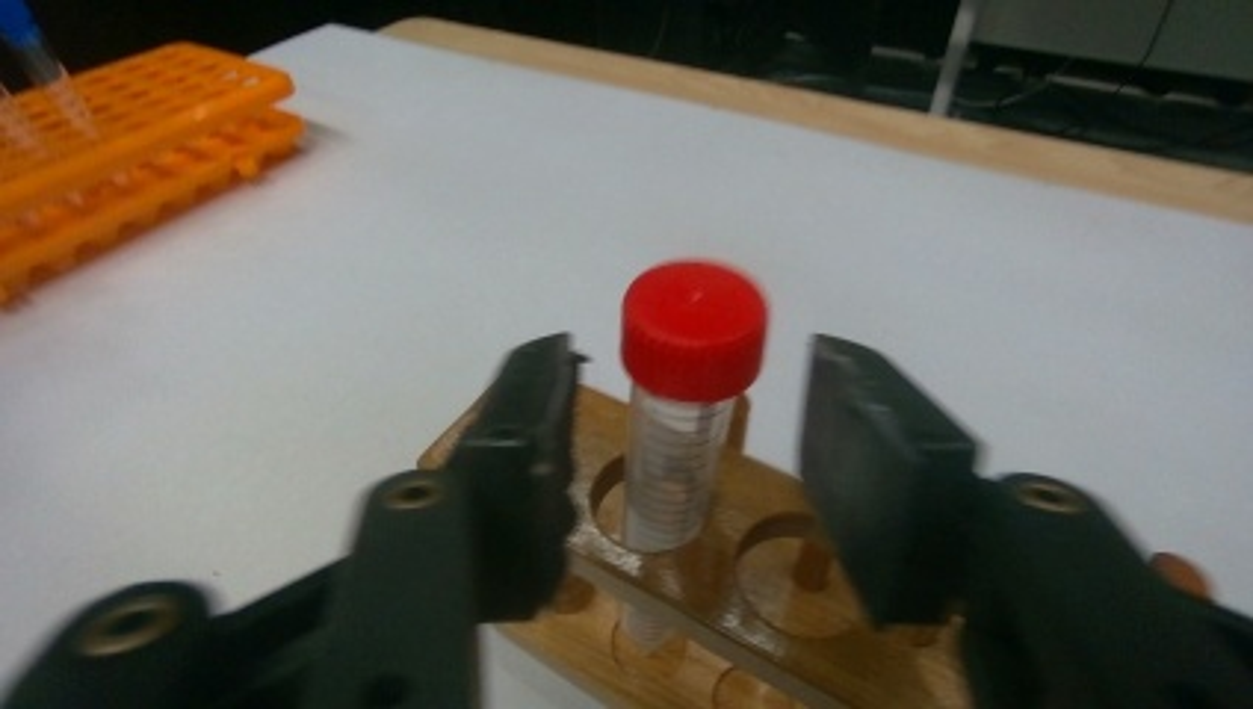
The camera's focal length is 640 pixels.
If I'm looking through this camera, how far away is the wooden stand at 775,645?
Looking through the camera, the wooden stand at 775,645 is about 0.100 meters away.
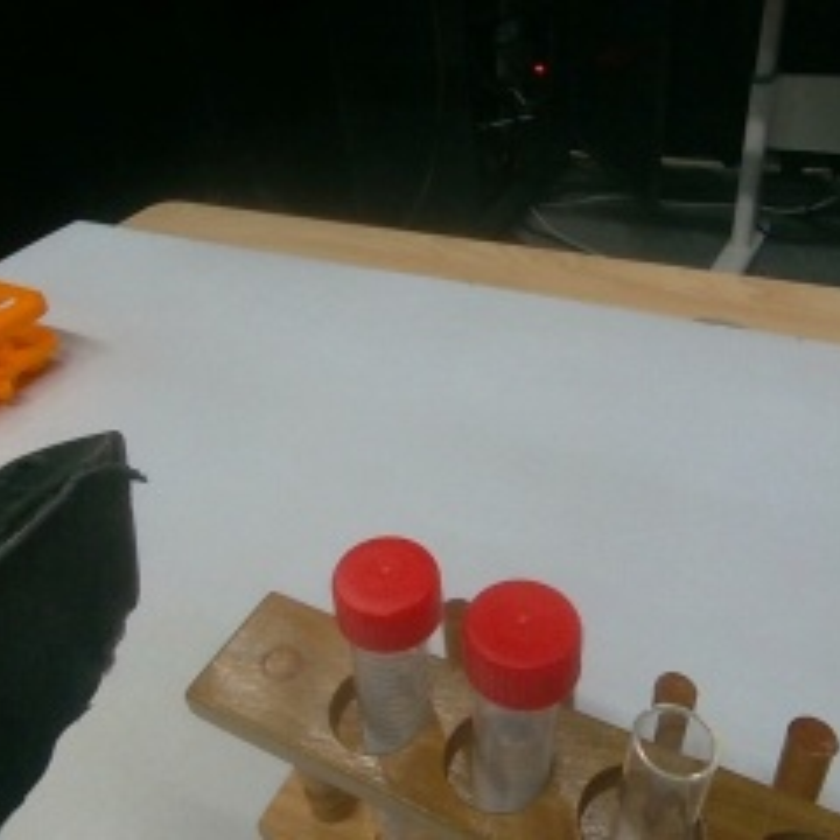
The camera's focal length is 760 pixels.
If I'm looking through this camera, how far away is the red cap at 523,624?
Looking through the camera, the red cap at 523,624 is about 0.130 meters away.
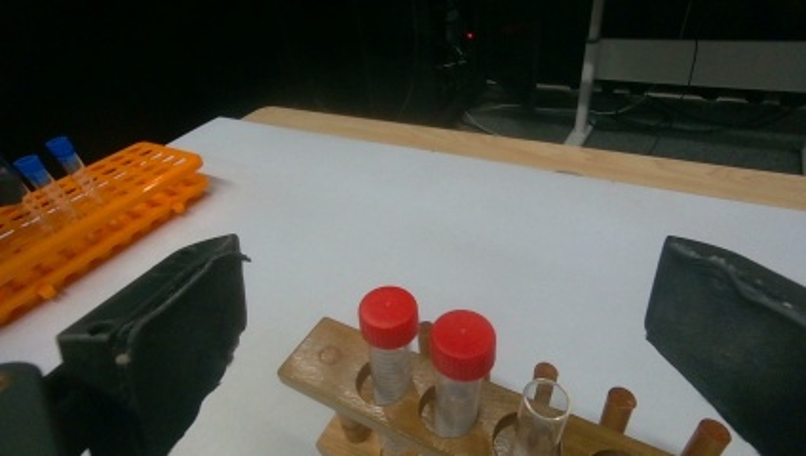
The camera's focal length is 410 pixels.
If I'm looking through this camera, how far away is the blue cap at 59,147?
Looking through the camera, the blue cap at 59,147 is about 0.352 meters away.
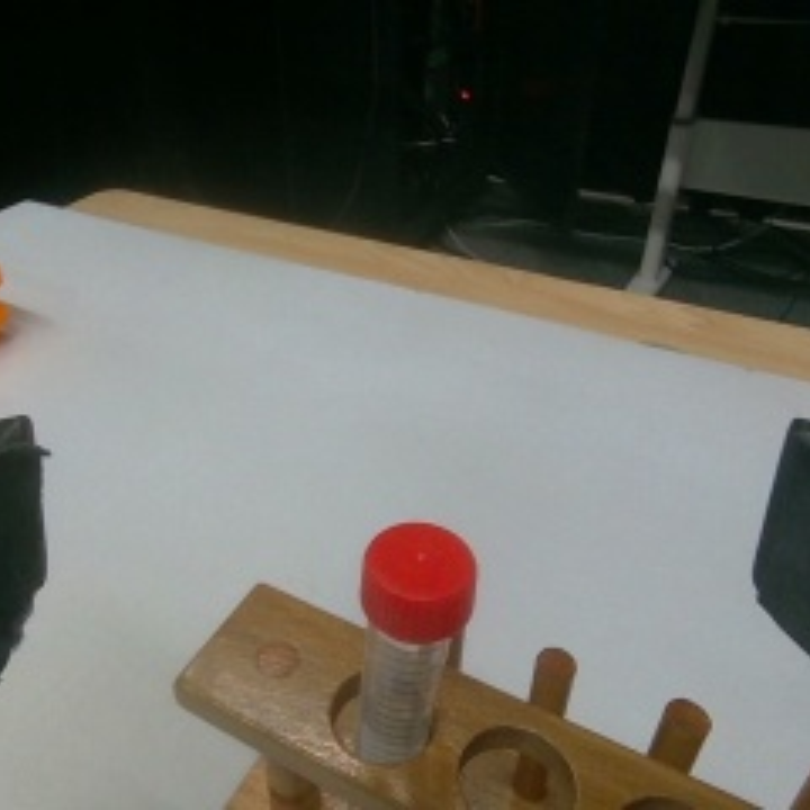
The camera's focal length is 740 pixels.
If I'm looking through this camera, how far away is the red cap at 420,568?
Looking through the camera, the red cap at 420,568 is about 0.131 meters away.
